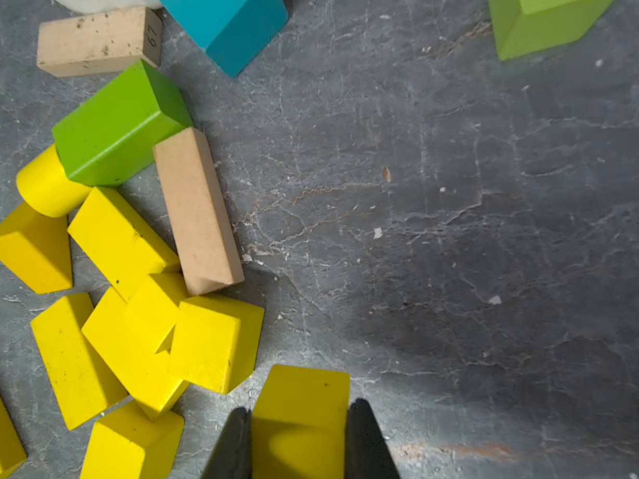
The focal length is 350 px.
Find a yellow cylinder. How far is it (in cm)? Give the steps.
Position in the image: (48, 190)
Edges: (29, 205), (65, 174)
Size in the image = √((65 − 29)² + (205 − 174)²) = 48 px
Actual size ≈ 2.6 cm
Distance from the camera = focal length × actual size / size in the image = 350 × 2.6 / 48 = 19.0 cm
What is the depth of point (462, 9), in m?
0.152
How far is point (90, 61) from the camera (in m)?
0.193
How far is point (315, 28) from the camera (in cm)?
17.1
